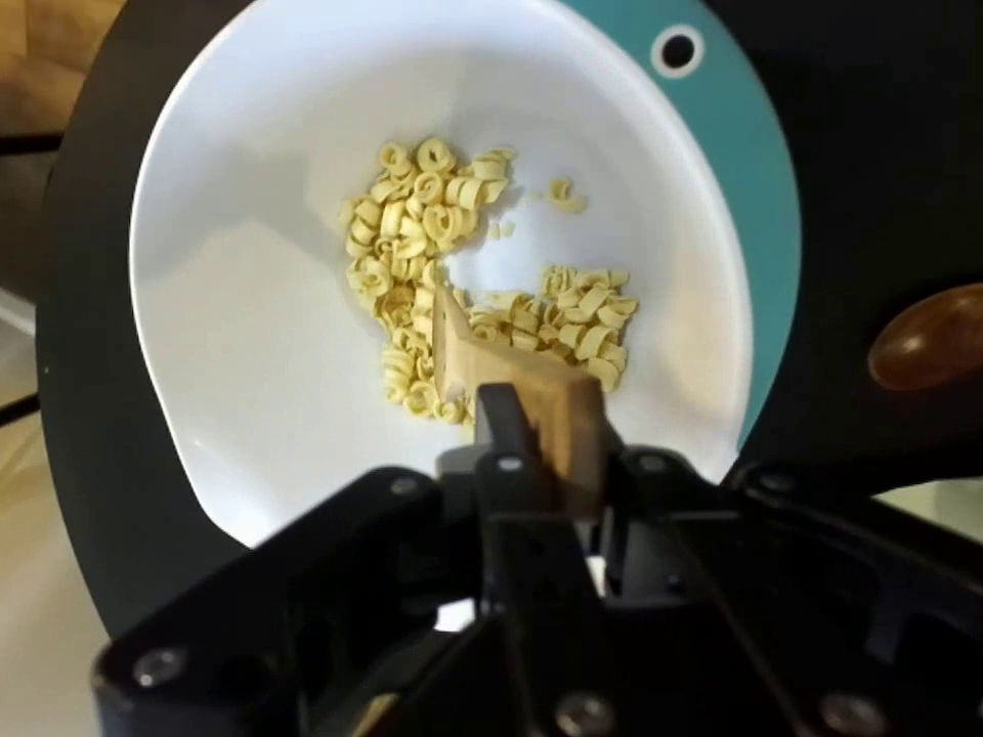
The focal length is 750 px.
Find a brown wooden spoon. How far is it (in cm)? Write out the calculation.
Position in the image: (958, 326)
Endpoints: (950, 288), (981, 365)
Apparent span = √((981 − 950)² + (365 − 288)²) = 83 px
True span ≈ 3.9 cm
Depth = focal length × true span / apparent span = 750 × 3.9 / 83 = 35.2 cm
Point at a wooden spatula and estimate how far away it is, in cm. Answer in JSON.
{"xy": [571, 438], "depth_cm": 14.0}
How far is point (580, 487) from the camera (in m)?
0.138
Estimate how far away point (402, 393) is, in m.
0.460
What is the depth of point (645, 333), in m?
0.394
